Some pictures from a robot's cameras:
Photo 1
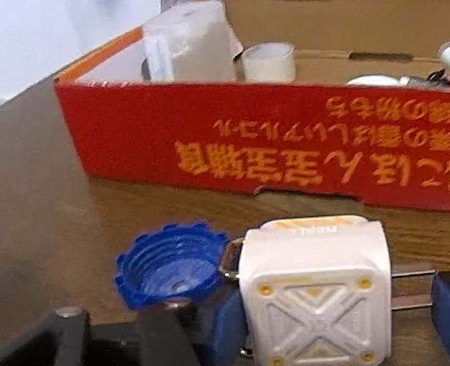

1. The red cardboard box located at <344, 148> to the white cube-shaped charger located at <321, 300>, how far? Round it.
13 centimetres.
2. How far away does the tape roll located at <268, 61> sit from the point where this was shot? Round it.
40 centimetres.
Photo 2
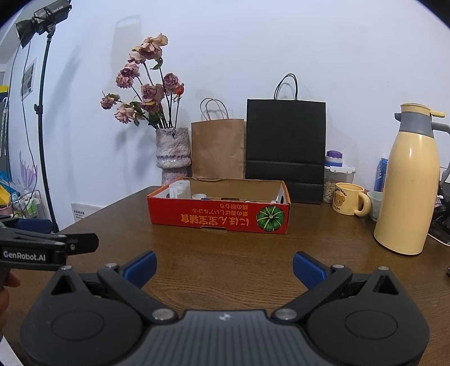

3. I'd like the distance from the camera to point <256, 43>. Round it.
61 centimetres.
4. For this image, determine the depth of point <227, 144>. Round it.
71 centimetres.
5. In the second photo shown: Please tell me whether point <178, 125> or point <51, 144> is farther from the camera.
Point <51, 144>.
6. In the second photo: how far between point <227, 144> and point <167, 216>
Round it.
35 centimetres.
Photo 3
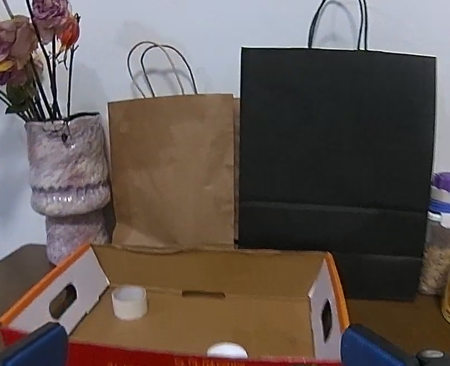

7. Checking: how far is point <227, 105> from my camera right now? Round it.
59 centimetres.
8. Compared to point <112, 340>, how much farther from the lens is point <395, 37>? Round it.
12 centimetres.
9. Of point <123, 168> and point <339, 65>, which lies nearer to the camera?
Point <339, 65>.
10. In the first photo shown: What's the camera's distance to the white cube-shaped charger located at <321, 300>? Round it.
12 centimetres.
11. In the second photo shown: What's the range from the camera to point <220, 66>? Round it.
68 centimetres.
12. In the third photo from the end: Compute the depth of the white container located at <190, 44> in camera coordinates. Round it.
33 centimetres.
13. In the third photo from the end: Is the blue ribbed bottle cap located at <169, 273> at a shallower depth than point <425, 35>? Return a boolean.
True
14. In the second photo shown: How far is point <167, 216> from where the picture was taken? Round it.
48 centimetres.
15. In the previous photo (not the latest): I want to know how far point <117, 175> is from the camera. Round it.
96 centimetres.
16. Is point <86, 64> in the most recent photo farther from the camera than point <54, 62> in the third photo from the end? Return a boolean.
False
